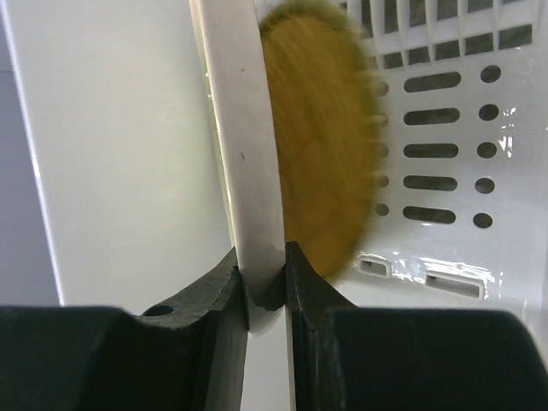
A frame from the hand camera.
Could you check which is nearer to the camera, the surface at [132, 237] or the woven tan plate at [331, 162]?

woven tan plate at [331, 162]

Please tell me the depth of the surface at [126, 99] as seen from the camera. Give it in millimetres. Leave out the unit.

245

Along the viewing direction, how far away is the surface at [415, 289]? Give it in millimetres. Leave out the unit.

212

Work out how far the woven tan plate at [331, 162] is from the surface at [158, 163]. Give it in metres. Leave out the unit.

0.137

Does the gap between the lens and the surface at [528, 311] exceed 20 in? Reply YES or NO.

NO.

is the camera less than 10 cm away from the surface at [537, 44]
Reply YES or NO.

NO.

